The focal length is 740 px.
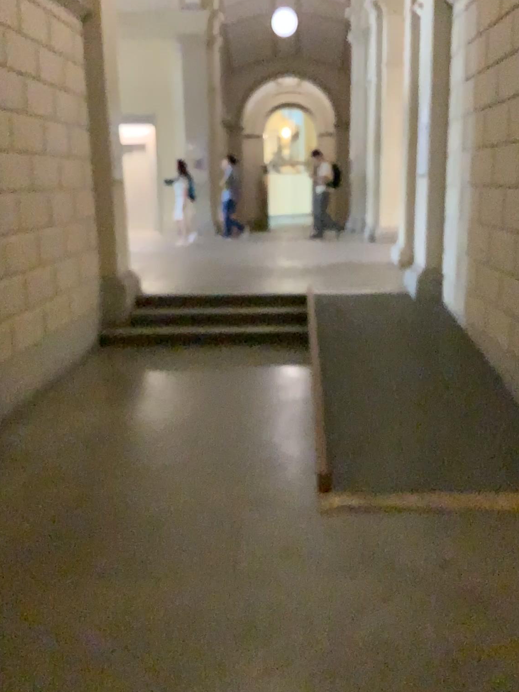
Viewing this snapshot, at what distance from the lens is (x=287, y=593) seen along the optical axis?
110 inches

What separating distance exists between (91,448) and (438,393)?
2.23 metres

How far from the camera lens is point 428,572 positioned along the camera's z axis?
2.92m

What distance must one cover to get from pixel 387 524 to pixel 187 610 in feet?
3.51

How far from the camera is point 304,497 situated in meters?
3.68

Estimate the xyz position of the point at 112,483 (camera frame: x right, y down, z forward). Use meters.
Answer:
(-0.76, 0.71, 3.87)

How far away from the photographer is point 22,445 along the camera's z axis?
441 cm

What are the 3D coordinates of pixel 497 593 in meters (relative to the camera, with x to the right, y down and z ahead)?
(0.89, 0.92, 2.77)

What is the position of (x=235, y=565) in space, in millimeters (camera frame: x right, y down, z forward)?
(-95, 888, 3011)

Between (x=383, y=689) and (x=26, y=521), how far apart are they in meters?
1.90

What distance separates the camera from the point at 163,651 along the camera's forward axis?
2.46m

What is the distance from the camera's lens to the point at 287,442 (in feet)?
14.5

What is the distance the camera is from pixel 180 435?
4.57 meters

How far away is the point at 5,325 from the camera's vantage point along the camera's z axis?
494cm

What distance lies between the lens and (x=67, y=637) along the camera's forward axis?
255 cm
